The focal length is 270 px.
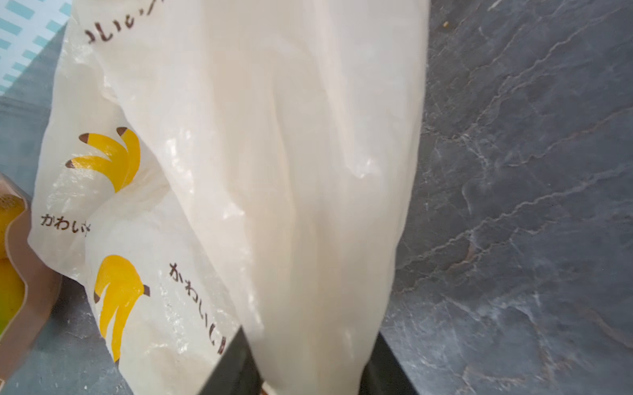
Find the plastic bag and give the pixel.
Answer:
[264,147]

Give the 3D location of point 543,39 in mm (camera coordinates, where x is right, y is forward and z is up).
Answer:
(106, 124, 69)

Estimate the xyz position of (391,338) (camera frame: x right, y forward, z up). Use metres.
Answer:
(0.039, 0.146, -0.069)

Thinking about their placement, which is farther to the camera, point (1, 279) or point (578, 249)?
point (1, 279)

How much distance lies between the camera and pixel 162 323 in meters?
0.154

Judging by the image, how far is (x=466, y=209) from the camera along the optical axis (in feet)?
0.441

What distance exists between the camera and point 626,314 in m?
0.107

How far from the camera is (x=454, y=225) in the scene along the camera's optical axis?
13.7 centimetres

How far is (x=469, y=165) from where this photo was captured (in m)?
0.135

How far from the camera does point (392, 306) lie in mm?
147

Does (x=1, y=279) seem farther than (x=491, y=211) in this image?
Yes

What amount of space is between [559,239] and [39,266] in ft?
1.383

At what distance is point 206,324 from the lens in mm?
141

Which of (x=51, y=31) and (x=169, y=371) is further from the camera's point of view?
(x=51, y=31)

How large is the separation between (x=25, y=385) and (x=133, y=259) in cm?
39.3

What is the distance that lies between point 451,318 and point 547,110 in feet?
0.328

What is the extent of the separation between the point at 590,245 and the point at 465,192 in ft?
0.157

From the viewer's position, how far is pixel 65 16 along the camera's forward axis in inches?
17.45
